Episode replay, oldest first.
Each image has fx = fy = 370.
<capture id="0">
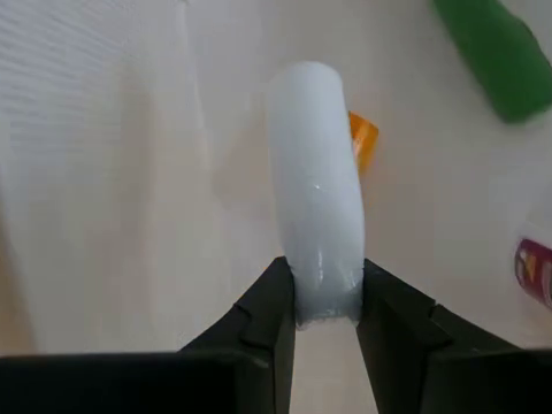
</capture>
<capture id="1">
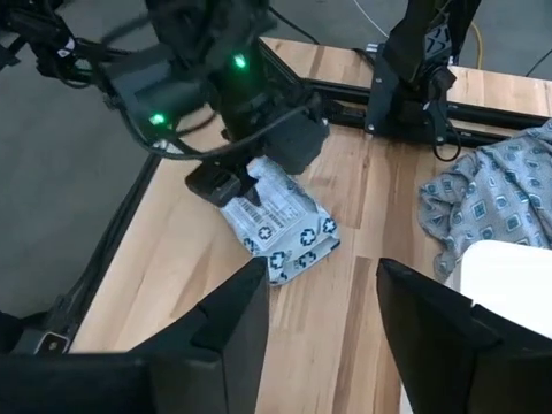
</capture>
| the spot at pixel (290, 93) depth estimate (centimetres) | 42.7 |
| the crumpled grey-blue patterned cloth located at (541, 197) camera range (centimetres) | 43.1 |
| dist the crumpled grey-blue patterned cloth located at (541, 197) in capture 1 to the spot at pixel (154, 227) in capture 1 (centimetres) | 49.9 |
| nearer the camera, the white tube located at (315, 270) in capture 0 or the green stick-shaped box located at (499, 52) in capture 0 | white tube |
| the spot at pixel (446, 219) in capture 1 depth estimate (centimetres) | 49.6 |
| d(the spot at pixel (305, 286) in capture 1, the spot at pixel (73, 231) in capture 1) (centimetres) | 137.0 |
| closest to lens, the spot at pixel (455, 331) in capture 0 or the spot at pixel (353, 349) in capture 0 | spot at pixel (455, 331) in capture 0 |
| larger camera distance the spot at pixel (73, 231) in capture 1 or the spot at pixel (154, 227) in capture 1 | spot at pixel (73, 231) in capture 1 |
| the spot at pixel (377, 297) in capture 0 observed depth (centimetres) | 7.9 |
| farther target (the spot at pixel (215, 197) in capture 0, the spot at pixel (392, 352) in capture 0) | spot at pixel (215, 197) in capture 0 |
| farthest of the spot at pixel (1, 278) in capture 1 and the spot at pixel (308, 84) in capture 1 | spot at pixel (1, 278) in capture 1 |
